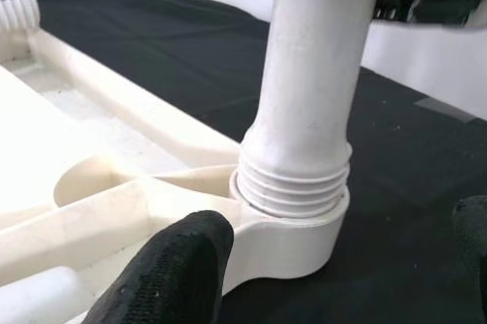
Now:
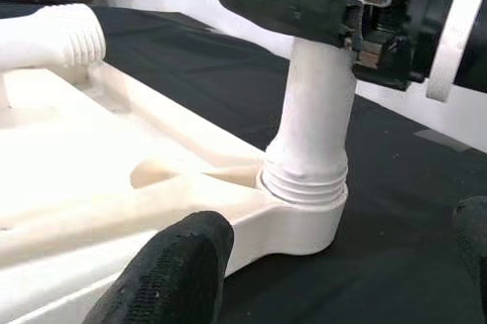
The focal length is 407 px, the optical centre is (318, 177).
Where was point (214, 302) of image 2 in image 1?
on the gripper
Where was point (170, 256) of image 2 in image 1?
on the gripper
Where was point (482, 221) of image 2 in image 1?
on the gripper
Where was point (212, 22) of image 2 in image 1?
out of view
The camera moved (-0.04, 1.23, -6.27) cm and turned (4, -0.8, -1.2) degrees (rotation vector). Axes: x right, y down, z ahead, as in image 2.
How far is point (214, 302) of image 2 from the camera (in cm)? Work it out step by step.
Same point in image 1: it moves with the camera, so can't triangulate
Estimated depth ≈ 8.5 cm
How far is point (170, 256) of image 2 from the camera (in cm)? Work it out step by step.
Same point in image 1: it moves with the camera, so can't triangulate
Estimated depth ≈ 7.4 cm
